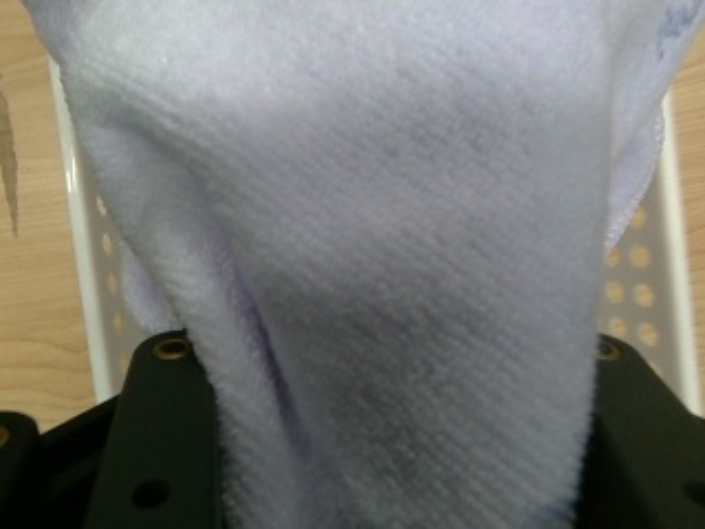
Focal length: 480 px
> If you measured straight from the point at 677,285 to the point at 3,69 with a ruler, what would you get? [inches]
12.5 inches
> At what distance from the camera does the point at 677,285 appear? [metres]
0.181 metres
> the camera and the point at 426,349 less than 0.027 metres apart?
No
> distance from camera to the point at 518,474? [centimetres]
6.2 centimetres
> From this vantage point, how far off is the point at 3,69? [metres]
0.228 metres
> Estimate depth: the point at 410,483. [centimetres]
6.5 centimetres
